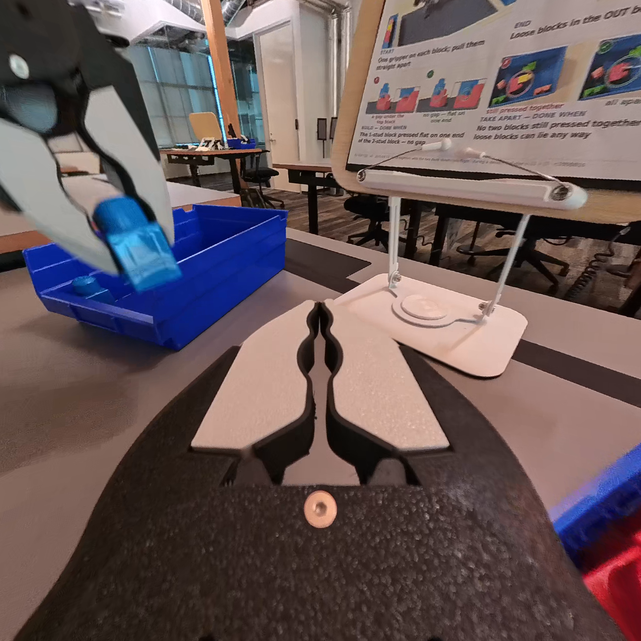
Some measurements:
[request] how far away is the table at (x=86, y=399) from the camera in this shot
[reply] Approx. 26.2 centimetres.
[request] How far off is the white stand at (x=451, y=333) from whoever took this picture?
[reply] Approx. 33.2 centimetres.
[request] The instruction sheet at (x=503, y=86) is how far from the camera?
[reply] Approx. 23.3 centimetres.
